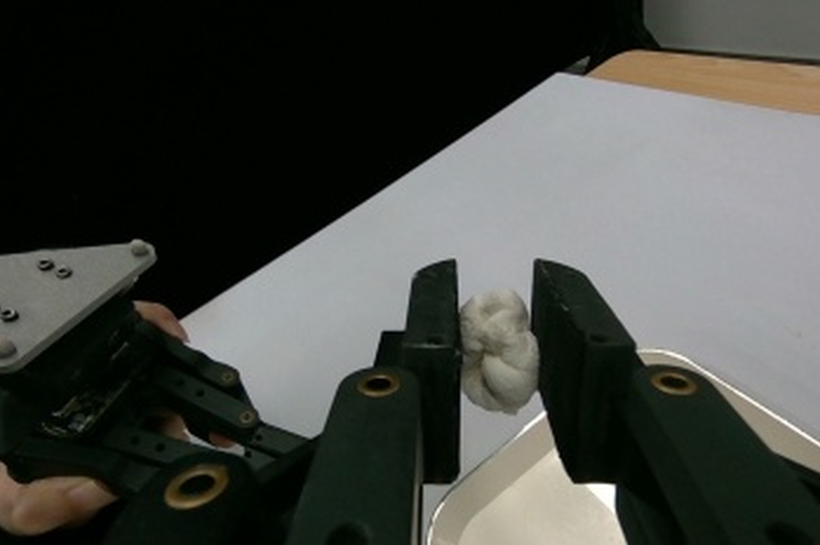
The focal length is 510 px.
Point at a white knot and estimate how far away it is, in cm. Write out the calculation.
Location: (496, 348)
Endpoints: (497, 290), (501, 412)
Size in pixels = √((501 - 497)² + (412 - 290)²) = 122 px
Actual size ≈ 2.5 cm
Distance from the camera = focal length × actual size / size in pixels = 510 × 2.5 / 122 = 10.5 cm
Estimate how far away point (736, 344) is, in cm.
25.5
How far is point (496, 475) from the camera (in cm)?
24.1
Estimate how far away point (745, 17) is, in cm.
105.0
